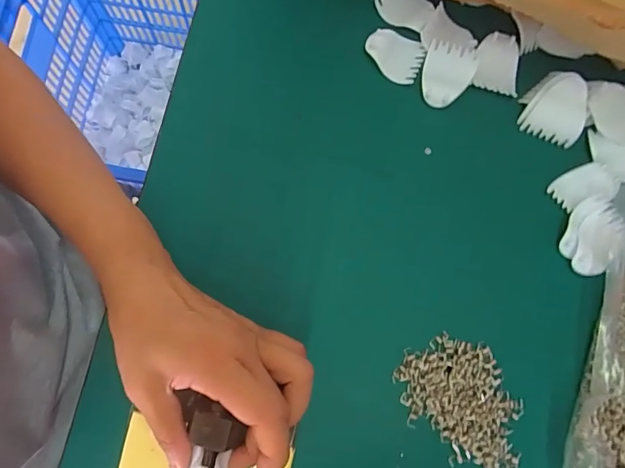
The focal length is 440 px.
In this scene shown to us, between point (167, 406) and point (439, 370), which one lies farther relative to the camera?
point (439, 370)

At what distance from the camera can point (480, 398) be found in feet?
1.001

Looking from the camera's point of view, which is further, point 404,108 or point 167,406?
point 404,108

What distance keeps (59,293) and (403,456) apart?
295mm

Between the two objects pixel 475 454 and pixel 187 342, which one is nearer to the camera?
pixel 187 342

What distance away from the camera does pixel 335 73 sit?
370 mm

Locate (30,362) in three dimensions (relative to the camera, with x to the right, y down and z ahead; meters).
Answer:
(-0.211, 0.096, 0.313)

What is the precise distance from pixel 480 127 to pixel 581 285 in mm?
141

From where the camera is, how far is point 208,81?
0.388 metres

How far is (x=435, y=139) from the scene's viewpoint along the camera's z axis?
36.1cm

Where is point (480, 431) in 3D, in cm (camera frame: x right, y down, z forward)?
(11.3, 13.4, 30.0)

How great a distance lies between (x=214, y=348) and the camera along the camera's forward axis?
23.2cm

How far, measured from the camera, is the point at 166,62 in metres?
1.033

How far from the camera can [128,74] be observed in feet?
3.439

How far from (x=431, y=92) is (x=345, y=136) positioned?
76mm

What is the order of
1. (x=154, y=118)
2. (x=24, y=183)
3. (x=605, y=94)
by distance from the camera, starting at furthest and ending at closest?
(x=154, y=118), (x=605, y=94), (x=24, y=183)

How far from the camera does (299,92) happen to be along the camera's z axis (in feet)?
1.255

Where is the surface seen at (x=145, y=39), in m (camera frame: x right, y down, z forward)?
(-0.397, -0.461, 1.033)

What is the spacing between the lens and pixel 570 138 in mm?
351

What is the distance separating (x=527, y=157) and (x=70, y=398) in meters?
0.430

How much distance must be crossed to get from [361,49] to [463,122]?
10.0 centimetres

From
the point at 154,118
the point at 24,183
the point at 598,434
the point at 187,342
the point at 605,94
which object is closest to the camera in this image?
the point at 187,342

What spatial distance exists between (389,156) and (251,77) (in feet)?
0.453
